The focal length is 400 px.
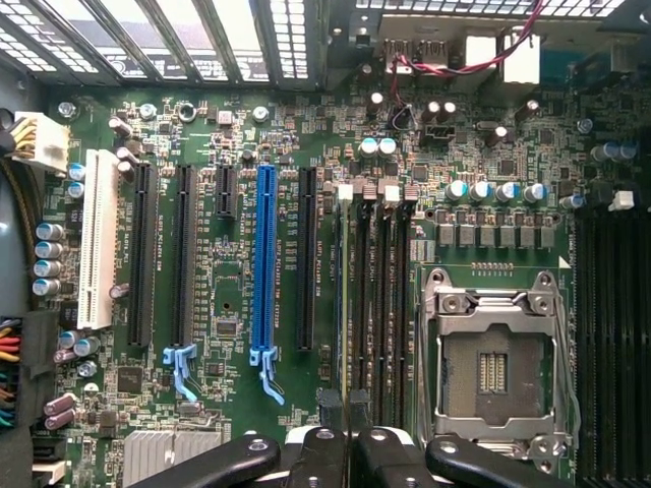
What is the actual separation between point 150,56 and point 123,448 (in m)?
0.190

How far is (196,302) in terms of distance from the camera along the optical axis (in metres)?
0.202

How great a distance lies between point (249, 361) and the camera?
0.623 feet

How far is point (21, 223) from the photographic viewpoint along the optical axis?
0.648 feet

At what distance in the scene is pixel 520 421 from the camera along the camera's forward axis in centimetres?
19.8

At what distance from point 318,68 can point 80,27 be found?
0.328 ft

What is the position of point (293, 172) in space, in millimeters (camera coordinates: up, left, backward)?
(39, 16, -206)

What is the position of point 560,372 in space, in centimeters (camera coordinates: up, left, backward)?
(-6.3, -12.0, -20.1)

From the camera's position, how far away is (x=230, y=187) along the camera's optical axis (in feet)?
0.651

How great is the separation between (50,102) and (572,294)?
0.289m

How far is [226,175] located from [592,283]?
0.639ft

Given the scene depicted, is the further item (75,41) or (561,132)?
(561,132)

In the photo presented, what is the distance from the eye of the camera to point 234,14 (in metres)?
0.148

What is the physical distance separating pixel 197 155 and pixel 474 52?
14.2 centimetres

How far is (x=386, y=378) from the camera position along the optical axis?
0.654 ft

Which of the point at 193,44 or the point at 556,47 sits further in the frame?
the point at 556,47

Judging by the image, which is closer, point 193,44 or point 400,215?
point 193,44

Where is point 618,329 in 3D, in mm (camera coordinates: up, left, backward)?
(-42, -151, -204)

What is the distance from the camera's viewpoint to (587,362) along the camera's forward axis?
20.2 cm

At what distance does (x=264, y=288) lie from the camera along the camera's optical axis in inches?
7.70

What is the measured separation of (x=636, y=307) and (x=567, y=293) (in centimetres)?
3.6
